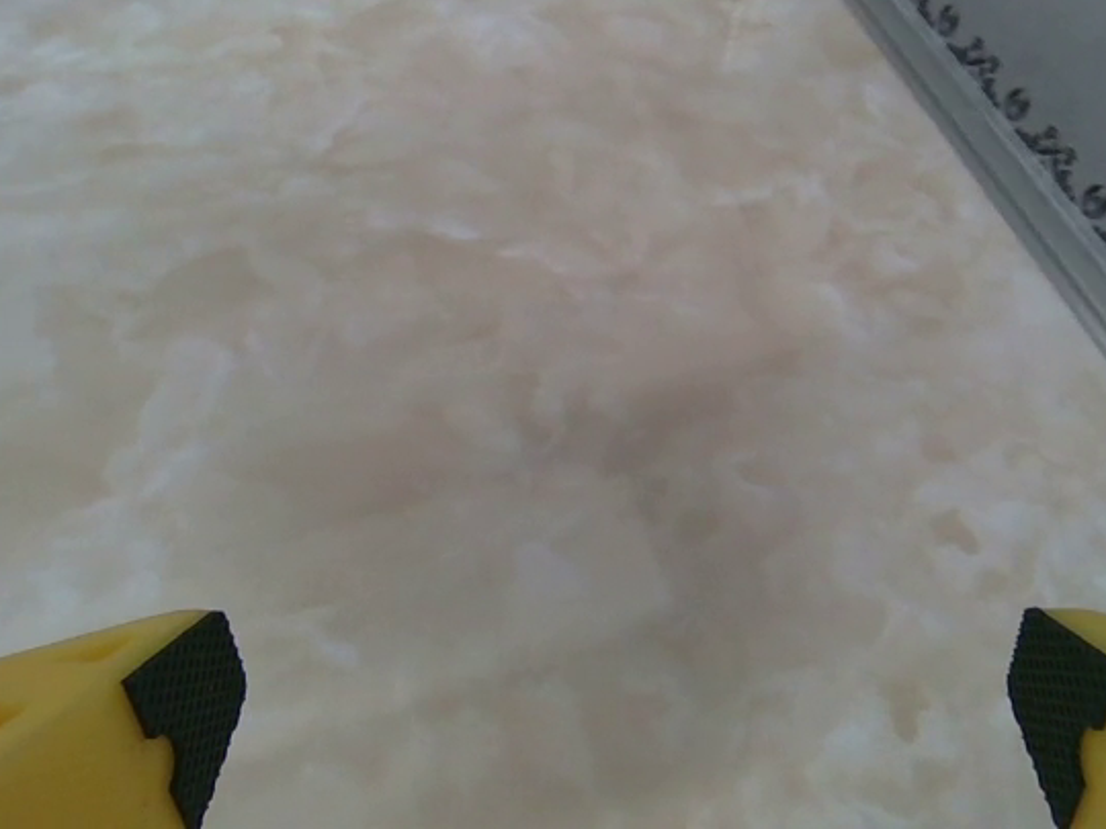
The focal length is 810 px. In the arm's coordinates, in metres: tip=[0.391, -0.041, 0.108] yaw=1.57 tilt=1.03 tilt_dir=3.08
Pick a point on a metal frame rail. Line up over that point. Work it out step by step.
Metal frame rail: pixel (1035, 215)
Where the gripper would land: (582, 751)
Gap right in the picture ≈ 0.157 m
Gap up in the picture ≈ 0.172 m
Picture right, in the arm's axes = (cos(yaw), sin(yaw)) = (cos(1.57), sin(1.57)) = (0.001, 1.000)
Picture up, in the arm's axes = (-sin(yaw), cos(yaw)) = (-1.000, 0.001)
Move = gap right × picture right + gap up × picture up = 0.157 × (0.001, 1.000) + 0.172 × (-1.000, 0.001) = (-0.172, 0.157) m
Goal = tip + move = (0.391, -0.041) + (-0.172, 0.157) = (0.219, 0.116) m
Length of the move = √((-0.172)² + 0.157²) = 0.233 m
Lined up before the move (within 0.02 m)? 0.233 ≥ 0.02, so no
